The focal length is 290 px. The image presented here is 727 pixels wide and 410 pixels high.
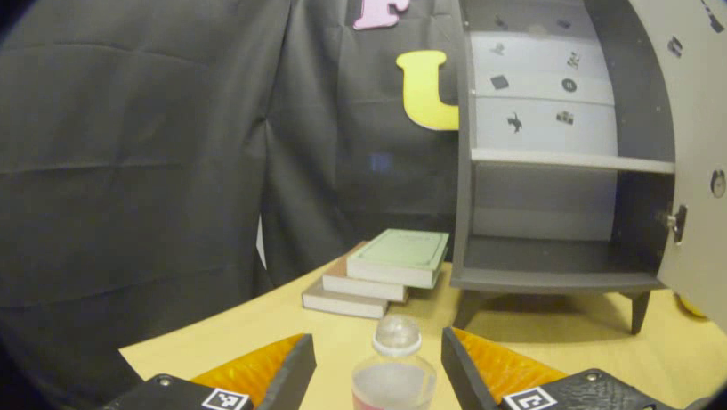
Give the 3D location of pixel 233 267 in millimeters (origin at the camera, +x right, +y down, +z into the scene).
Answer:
(-487, 268, 965)

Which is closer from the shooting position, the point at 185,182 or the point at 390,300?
the point at 390,300

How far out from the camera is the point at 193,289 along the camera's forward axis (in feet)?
2.73

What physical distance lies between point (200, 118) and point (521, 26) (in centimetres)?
104.3

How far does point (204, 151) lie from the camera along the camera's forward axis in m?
0.84

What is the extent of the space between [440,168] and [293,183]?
0.55 meters

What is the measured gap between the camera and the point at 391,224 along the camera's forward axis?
0.95 metres

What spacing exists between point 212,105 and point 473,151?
0.88m

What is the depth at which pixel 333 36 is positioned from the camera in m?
0.96

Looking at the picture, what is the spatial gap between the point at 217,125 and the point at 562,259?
3.586 ft

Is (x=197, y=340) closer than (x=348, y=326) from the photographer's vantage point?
Yes

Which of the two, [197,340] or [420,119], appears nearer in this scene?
[197,340]

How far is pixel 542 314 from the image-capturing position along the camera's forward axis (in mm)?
483

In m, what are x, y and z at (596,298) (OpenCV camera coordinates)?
(0.566, 0.270, 0.490)

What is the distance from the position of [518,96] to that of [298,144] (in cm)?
76.8

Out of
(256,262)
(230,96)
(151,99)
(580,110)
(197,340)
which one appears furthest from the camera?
(256,262)

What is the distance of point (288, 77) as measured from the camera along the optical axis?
100.7 cm

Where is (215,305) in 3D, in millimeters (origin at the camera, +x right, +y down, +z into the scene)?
(-555, 426, 904)

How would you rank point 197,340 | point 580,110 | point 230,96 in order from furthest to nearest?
point 230,96, point 580,110, point 197,340

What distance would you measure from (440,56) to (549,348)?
0.97 meters

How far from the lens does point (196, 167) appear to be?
0.82 meters

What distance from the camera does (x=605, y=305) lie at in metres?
0.45

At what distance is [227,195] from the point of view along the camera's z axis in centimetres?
93.4
